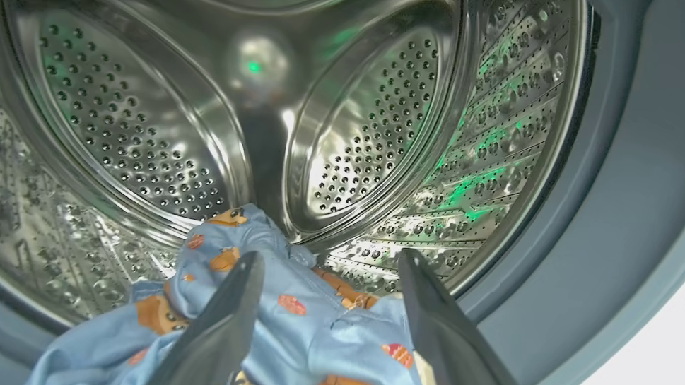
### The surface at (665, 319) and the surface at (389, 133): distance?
33.5 centimeters

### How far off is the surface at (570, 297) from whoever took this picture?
16.5 centimeters

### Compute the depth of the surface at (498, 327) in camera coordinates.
19.0 centimeters

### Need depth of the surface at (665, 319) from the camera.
15.9 centimeters

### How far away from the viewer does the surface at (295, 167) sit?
42.9 centimeters

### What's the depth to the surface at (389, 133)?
44.9 centimeters

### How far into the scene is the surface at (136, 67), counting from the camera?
35.7 centimeters

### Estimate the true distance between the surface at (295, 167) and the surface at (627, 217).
33.6 centimeters

